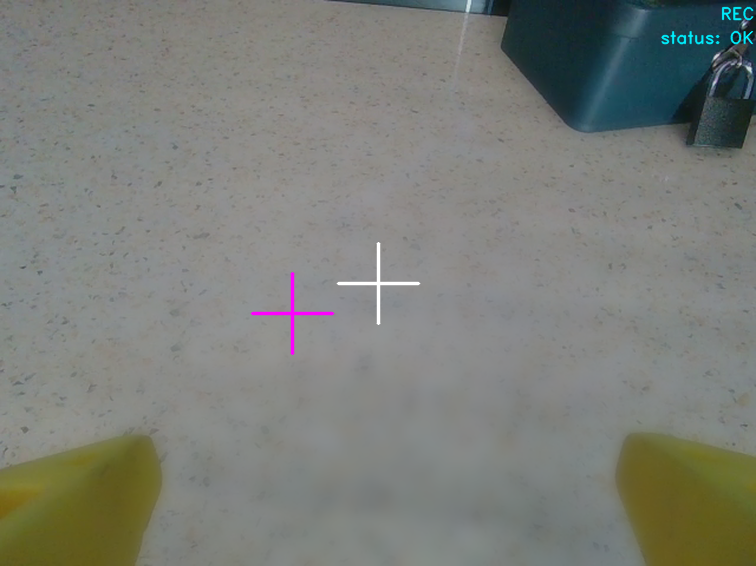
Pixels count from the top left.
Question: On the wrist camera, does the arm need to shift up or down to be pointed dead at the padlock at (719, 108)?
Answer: up

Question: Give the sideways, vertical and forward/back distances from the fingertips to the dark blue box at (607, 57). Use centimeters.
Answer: right by 12.6 centimetres, up by 7.5 centimetres and forward by 22.2 centimetres

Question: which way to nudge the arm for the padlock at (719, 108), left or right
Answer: right

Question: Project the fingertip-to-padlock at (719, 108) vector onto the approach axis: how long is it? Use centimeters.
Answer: 22.7 centimetres

